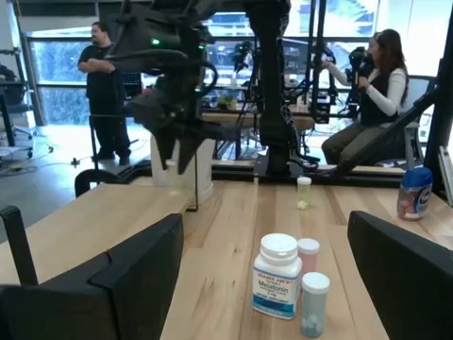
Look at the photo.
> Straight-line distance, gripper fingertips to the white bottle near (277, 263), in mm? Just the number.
217
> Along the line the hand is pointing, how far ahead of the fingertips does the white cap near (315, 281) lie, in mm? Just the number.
147
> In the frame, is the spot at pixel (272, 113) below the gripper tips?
no
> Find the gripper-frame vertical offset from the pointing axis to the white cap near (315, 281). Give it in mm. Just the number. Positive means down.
146
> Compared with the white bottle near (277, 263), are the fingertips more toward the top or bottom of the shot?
top
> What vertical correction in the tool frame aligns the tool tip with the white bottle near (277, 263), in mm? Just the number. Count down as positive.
137
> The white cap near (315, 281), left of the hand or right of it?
right
